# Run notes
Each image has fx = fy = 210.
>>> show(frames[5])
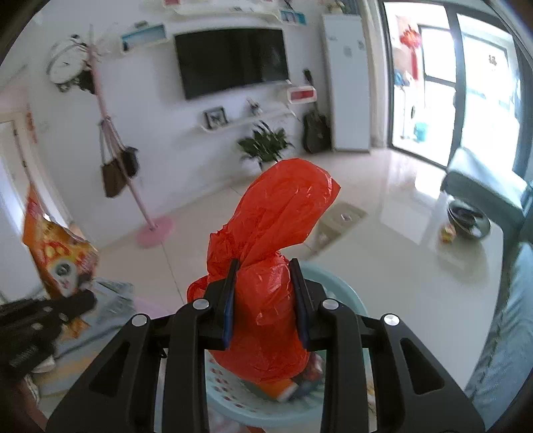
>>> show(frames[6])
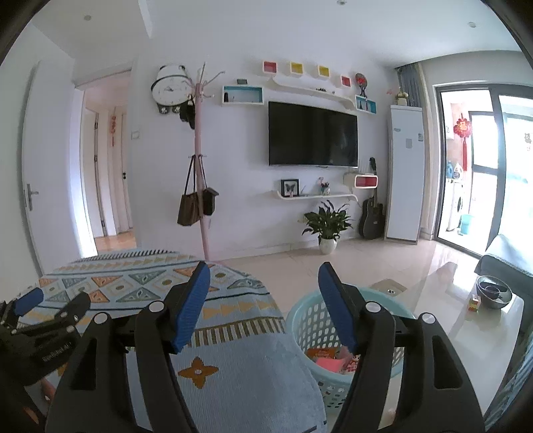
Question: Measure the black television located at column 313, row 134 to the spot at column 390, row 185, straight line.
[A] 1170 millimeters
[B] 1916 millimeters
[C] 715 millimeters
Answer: A

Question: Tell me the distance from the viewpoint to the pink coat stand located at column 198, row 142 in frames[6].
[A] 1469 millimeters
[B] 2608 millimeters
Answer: A

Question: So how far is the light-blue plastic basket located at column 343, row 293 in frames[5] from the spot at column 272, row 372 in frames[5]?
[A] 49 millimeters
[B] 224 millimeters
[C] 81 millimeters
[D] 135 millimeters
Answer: B

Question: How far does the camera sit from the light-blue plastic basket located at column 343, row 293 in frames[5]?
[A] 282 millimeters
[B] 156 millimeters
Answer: A

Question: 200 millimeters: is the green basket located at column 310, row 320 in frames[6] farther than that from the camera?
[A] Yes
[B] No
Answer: A

